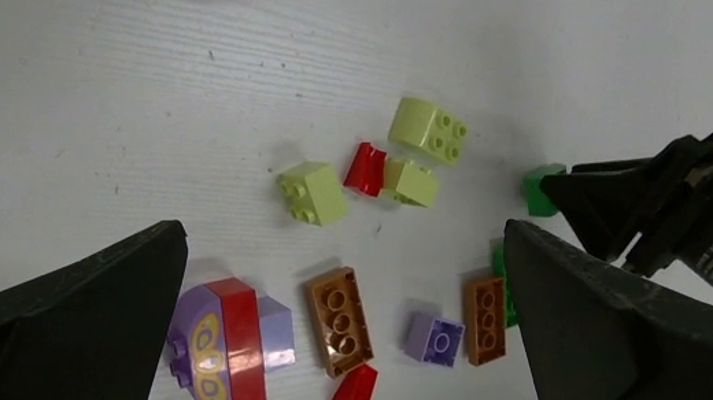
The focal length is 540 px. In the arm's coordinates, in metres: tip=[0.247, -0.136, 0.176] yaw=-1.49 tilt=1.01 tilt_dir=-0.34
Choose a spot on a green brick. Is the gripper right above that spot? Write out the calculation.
Green brick: at (410, 182)
Going straight down, the gripper lands at: (185, 203)
Offset right in the image ~ 0.132 m
Offset up in the image ~ 0.009 m
Image right, in the arm's axes = (cos(yaw), sin(yaw)) = (cos(-1.49), sin(-1.49)) = (0.081, -0.997)
Image up, in the arm's axes = (-sin(yaw), cos(yaw)) = (0.997, 0.081)
Move = offset right * image right + offset up * image up = 0.132 * (0.081, -0.997) + 0.009 * (0.997, 0.081) = (0.020, -0.131) m
Goal = tip + move = (0.247, -0.136) + (0.020, -0.131) = (0.267, -0.267) m
Distance to move = sqrt(0.020**2 + (-0.131)**2) = 0.133 m
Lined up (within 0.02 m)? 0.133 >= 0.02, so no
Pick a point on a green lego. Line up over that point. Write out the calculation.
Green lego: at (427, 128)
Going straight down, the gripper lands at: (185, 203)
Offset right in the image ~ 0.153 m
Offset up in the image ~ 0.045 m
Image right, in the arm's axes = (cos(yaw), sin(yaw)) = (cos(-1.49), sin(-1.49)) = (0.081, -0.997)
Image up, in the arm's axes = (-sin(yaw), cos(yaw)) = (0.997, 0.081)
Move = offset right * image right + offset up * image up = 0.153 * (0.081, -0.997) + 0.045 * (0.997, 0.081) = (0.057, -0.149) m
Goal = tip + move = (0.247, -0.136) + (0.057, -0.149) = (0.304, -0.285) m
Distance to move = sqrt(0.057**2 + (-0.149)**2) = 0.160 m
Lined up before the move (within 0.02 m)? 0.160 >= 0.02, so no
